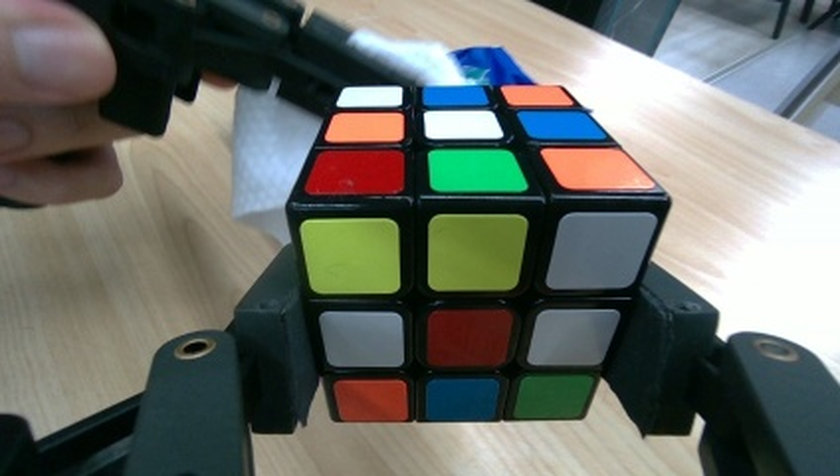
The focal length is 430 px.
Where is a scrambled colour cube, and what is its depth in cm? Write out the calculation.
Pixel: (476, 246)
Edges: (298, 253), (648, 253)
Size in pixels = 648 - 298 = 350 px
True size ~ 5.7 cm
Distance from the camera = focal length * true size / size in pixels = 430 * 5.7 / 350 = 7.0 cm
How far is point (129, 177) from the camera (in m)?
0.253
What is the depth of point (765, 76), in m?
2.074
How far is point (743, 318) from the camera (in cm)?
22.8
